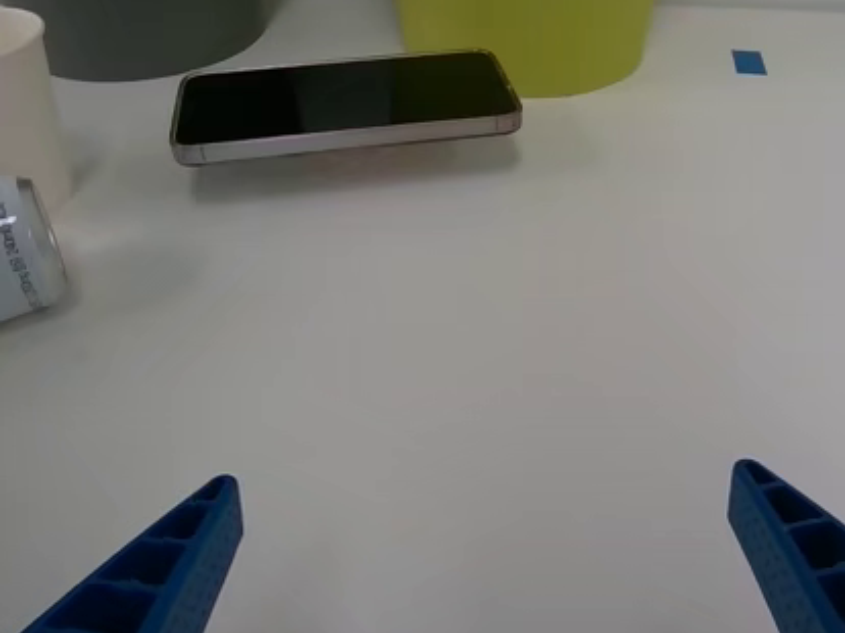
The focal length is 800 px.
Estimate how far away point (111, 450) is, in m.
0.263
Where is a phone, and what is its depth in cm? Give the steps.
Position in the image: (474, 90)
Edges: (173, 121), (510, 88)
Size in the image = √((510 − 173)² + (121 − 88)²) = 339 px
Physical size ≈ 16.0 cm
Distance = focal length × physical size ÷ size in the image = 800 × 16.0 ÷ 339 = 37.8 cm
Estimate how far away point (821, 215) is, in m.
0.376
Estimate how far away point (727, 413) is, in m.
0.277
